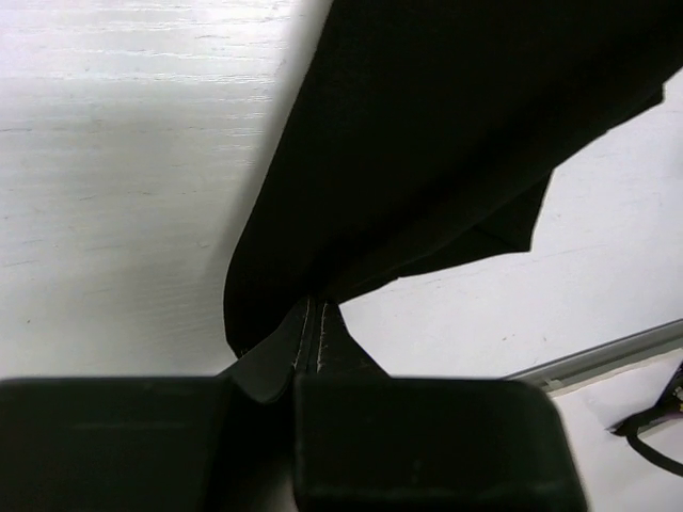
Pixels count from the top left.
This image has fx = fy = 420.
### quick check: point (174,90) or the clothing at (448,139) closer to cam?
point (174,90)

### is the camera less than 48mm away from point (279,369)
No

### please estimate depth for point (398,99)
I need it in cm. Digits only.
14.9

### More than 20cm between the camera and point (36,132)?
No

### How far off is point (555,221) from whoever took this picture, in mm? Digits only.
219

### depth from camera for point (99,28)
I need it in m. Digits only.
0.110

